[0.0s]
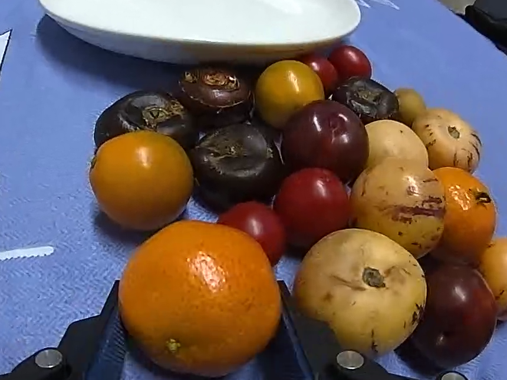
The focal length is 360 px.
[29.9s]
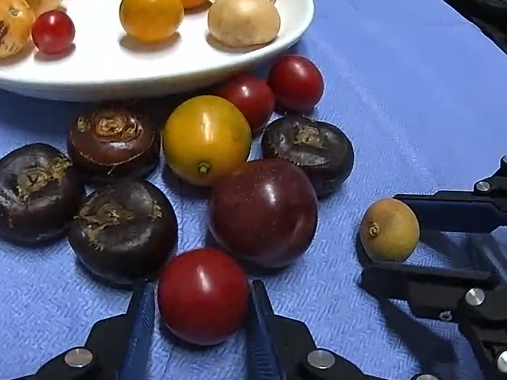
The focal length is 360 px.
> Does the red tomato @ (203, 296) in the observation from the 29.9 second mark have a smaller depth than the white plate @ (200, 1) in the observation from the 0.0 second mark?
Yes.
